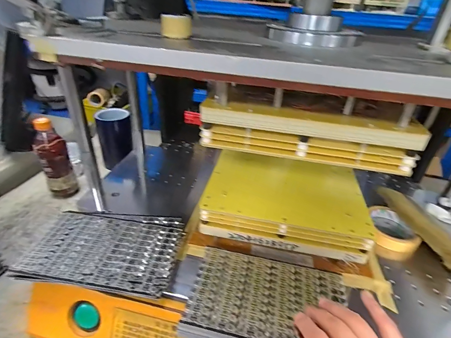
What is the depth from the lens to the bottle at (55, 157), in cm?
59.9
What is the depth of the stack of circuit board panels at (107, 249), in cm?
38.9
